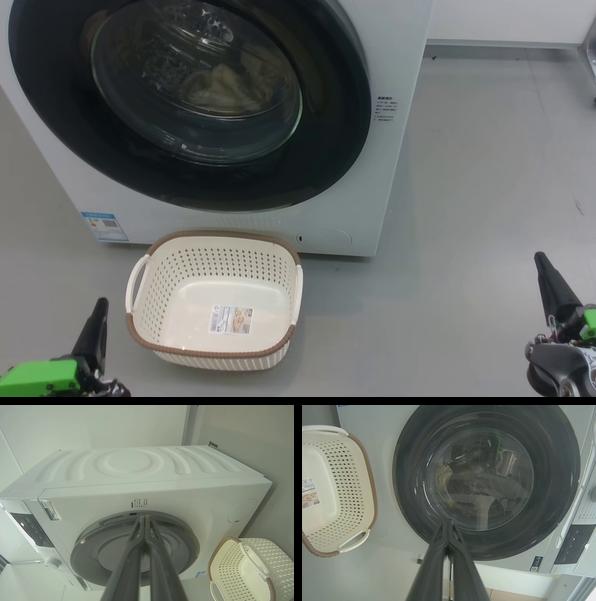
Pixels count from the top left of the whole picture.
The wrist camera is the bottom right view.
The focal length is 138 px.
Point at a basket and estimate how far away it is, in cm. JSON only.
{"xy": [345, 475], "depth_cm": 44.6}
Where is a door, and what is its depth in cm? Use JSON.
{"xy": [548, 504], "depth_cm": 35.8}
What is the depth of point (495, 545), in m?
0.424
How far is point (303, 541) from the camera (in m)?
0.280
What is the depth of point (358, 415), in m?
0.411
